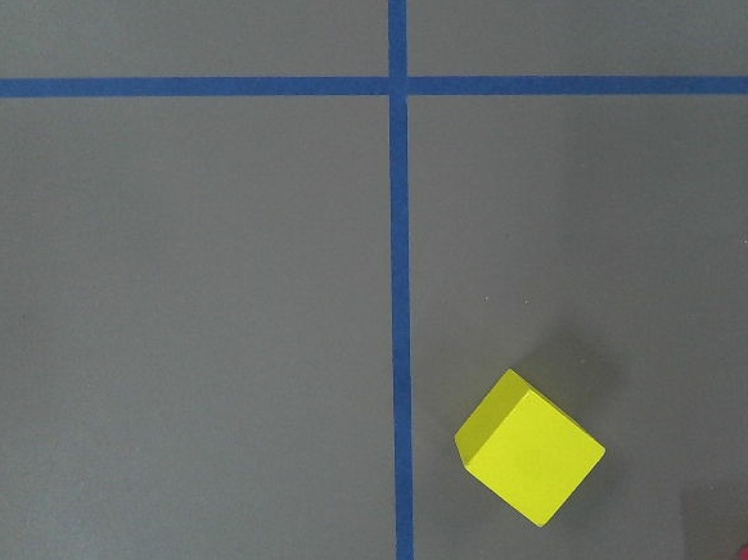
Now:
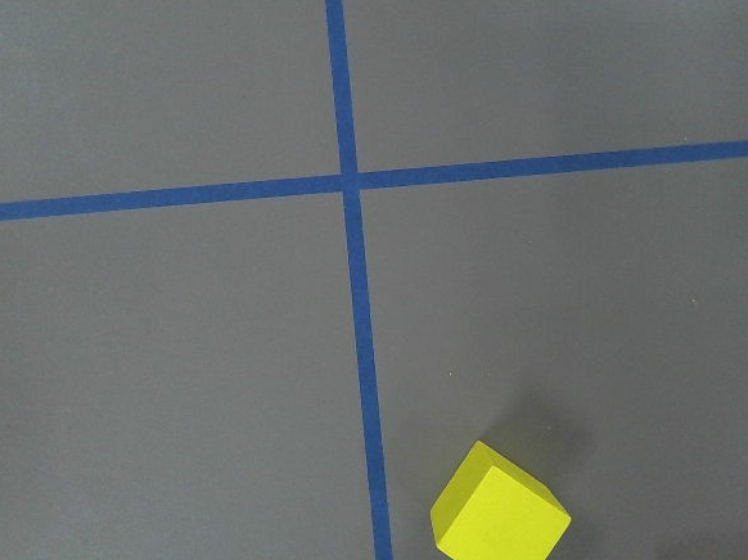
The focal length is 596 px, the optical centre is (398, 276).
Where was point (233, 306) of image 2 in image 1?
[264, 209]
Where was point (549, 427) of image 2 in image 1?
[584, 360]
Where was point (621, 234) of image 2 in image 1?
[678, 165]
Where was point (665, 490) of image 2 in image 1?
[695, 433]
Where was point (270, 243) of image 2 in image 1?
[308, 145]
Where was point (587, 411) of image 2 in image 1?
[625, 347]
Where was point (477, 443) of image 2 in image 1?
[508, 371]
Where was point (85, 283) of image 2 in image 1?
[109, 172]
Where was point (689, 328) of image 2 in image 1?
[738, 269]
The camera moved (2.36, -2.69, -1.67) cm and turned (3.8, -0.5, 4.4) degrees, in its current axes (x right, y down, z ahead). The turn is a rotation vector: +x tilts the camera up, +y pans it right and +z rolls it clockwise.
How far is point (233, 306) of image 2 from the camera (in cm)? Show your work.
Match in image 1: (264, 209)
Lens distortion: small
Corrected for the turn = (264, 209) rotated by (-3.8, 0.5, -4.4) degrees = (267, 259)
Shift in y = 259 - 306 = -47 px
Pixels from centre = 259 - 276 = -17 px
Depth = (focal length * move down - pixels from centre * move ahead) / shift = (596 * (-2.69) - (-17) * (-1.67)) / (-47) = (-1603.24 - 28.39) / (-47) = -1631.63 / (-47) = 34.7 cm
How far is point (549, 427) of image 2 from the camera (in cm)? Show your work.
Match in image 1: (584, 360)
Lens distortion: small
Corrected for the turn = (584, 360) rotated by (-3.8, 0.5, -4.4) degrees = (599, 386)
Shift in x = 599 - 549 = 50 px
Pixels from centre = 599 - 398 = 201 px
Depth = (focal length * move right - pixels from centre * move ahead) / shift = (596 * 2.36 - 201 * (-1.67)) / 50 = (1406.56 - (-335.67)) / 50 = 1742.23 / 50 = 34.8 cm
